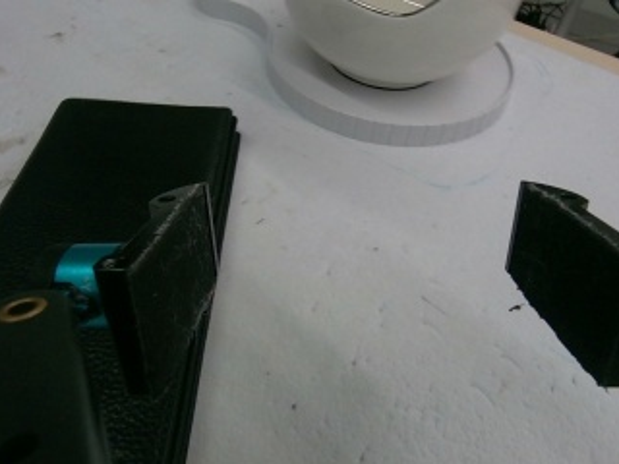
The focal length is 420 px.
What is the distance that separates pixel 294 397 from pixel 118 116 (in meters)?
0.16

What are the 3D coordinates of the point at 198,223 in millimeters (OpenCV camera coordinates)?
(-27, -2, 103)

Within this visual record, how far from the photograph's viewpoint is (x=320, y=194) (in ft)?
0.71

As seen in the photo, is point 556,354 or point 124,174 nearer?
point 556,354

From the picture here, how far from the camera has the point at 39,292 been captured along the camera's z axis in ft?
0.24

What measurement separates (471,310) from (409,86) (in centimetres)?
13.7

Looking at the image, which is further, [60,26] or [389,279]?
[60,26]

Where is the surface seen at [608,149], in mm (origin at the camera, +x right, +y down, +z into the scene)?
(184, -51, 249)

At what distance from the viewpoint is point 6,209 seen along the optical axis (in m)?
0.18

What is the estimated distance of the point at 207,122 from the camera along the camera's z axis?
0.716 ft

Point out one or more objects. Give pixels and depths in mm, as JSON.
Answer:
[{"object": "case", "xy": [130, 167], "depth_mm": 195}]

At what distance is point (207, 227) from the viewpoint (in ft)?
0.37

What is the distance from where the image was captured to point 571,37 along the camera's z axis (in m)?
1.66

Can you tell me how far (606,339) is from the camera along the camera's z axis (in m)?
0.08

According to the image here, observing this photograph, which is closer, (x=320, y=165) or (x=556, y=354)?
(x=556, y=354)

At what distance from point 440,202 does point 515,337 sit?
0.08 metres

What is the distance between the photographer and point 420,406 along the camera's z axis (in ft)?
0.50

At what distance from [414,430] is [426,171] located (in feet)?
0.45
